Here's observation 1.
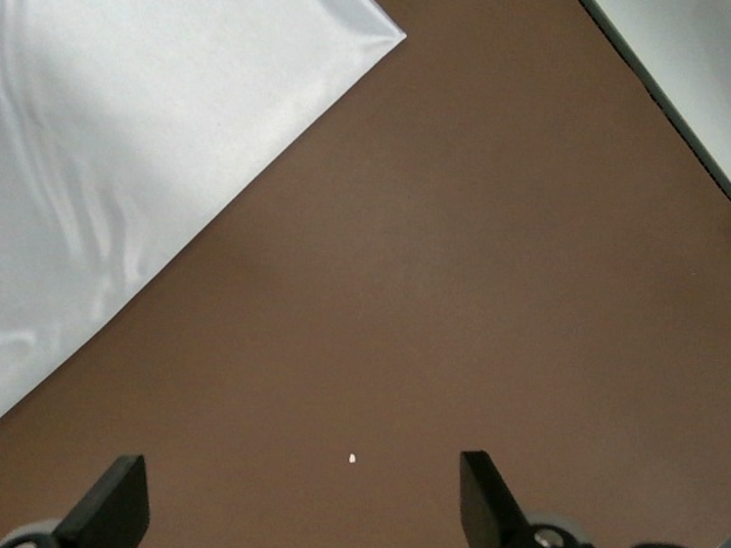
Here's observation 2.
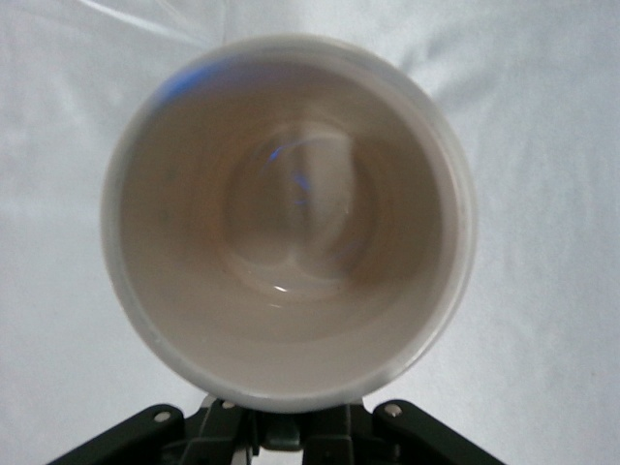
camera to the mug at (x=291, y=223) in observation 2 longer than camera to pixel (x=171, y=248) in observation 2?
yep

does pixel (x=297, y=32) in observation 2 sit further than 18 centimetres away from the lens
yep

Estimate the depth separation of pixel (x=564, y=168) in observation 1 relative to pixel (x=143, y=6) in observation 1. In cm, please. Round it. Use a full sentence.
From the camera, pixel (x=564, y=168) in observation 1 is more distant than pixel (x=143, y=6) in observation 1 by 10 centimetres.

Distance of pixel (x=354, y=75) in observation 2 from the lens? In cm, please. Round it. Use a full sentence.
Seen from the camera, pixel (x=354, y=75) in observation 2 lies at a depth of 12 centimetres.

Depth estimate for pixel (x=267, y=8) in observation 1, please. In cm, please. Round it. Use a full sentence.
The picture puts pixel (x=267, y=8) in observation 1 at a depth of 52 centimetres.

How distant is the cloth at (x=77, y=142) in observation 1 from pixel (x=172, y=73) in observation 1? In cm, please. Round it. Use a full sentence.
Pixel (x=172, y=73) in observation 1 and the cloth at (x=77, y=142) in observation 1 sit about 12 centimetres from each other.

